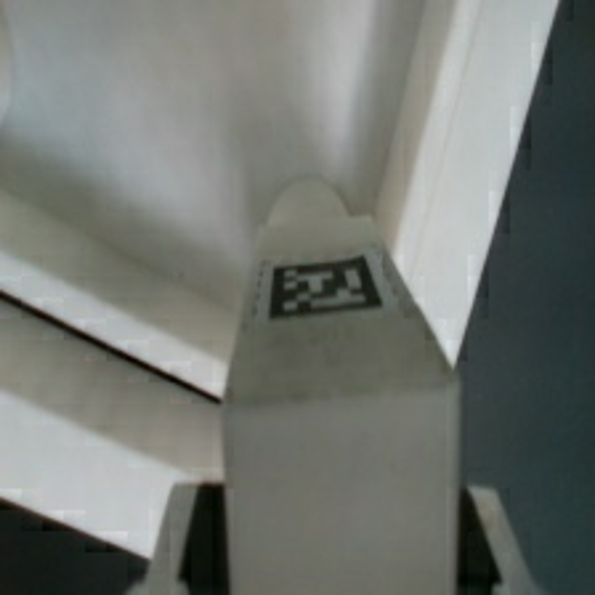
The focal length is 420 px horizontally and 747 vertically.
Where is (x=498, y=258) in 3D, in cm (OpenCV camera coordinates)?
(7.2, -0.7, 15.6)

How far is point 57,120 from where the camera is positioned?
0.131 meters

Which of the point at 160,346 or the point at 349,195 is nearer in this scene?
the point at 160,346

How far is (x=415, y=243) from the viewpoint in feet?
0.399

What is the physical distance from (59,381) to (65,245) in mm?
23

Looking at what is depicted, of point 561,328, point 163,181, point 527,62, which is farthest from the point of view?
point 561,328

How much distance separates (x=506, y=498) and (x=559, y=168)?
0.078 metres

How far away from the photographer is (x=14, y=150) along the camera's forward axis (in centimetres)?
13.2

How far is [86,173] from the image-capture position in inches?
5.31

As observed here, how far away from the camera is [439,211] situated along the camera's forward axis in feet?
0.395

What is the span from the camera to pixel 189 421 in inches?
5.37

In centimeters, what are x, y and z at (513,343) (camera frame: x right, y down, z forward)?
(8.2, 1.1, 16.3)

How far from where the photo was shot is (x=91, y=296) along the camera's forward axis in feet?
0.389

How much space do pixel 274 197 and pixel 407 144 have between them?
1.73 inches

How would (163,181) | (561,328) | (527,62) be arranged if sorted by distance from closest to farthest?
(527,62) < (163,181) < (561,328)

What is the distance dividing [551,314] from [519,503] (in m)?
0.048

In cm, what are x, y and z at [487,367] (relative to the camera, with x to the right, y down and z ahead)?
(7.2, 1.6, 16.4)

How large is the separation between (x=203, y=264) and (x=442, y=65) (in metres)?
0.083

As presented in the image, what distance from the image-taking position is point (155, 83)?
5.18 inches

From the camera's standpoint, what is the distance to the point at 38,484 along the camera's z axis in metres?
0.128

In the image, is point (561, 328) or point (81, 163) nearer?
point (81, 163)

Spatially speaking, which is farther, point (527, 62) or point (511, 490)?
point (511, 490)

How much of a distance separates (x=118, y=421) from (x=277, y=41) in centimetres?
8.3
